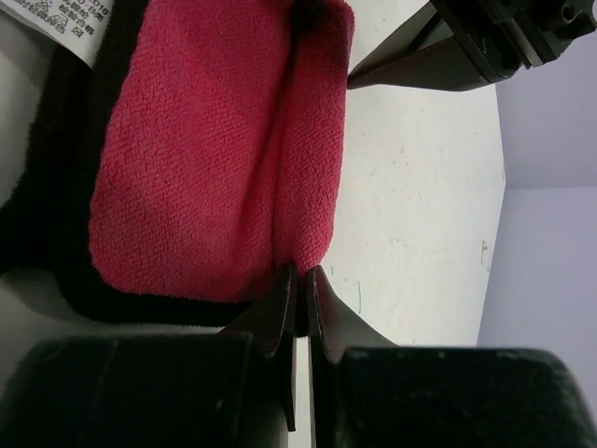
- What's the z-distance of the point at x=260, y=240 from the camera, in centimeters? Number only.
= 14.6
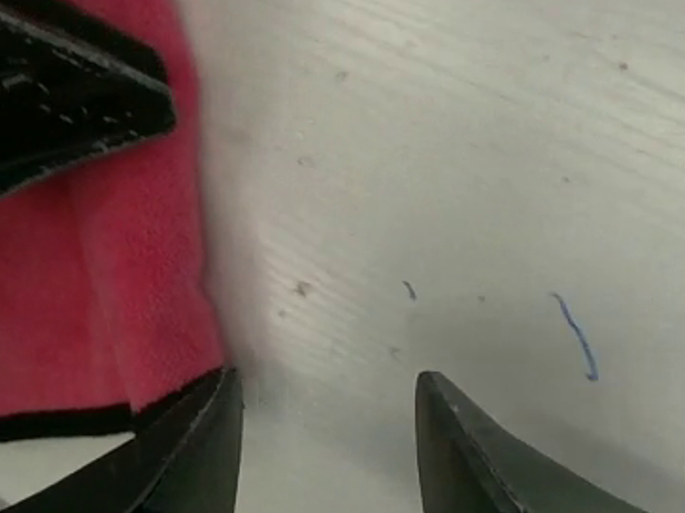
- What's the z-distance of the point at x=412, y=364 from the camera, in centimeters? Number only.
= 20.0
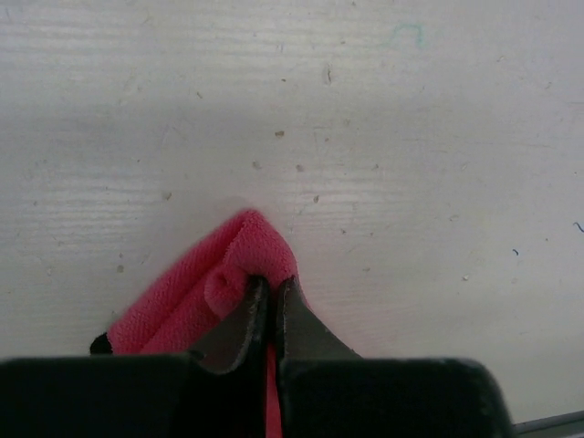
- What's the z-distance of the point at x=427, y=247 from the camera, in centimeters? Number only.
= 17.3
